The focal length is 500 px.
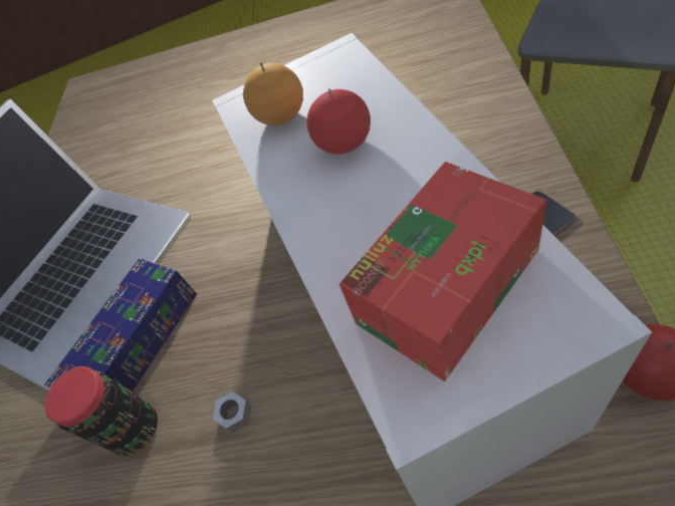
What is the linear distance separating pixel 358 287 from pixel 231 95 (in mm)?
374

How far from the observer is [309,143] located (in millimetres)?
528

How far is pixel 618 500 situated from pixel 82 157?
40.56 inches

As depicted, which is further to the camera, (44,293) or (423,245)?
(44,293)

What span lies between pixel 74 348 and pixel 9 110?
0.403 meters

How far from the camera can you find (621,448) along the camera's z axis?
1.659ft

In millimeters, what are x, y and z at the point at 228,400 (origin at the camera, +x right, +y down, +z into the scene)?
(-132, 178, 606)

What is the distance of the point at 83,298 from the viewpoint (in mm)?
765

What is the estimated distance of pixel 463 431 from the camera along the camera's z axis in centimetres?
33.1

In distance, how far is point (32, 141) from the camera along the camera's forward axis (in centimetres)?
80.3

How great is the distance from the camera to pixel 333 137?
0.469 metres

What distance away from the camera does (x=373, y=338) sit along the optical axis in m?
0.383

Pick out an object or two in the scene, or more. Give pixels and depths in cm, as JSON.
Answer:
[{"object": "nut", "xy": [225, 407], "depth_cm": 61.2}, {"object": "laptop", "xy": [13, 246], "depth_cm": 80.1}, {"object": "box", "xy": [131, 325], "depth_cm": 64.6}]

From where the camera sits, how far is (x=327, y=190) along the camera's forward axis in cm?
48.3

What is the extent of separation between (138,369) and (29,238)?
1.120 feet

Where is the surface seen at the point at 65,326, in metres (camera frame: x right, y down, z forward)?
(-0.406, 0.110, 0.741)
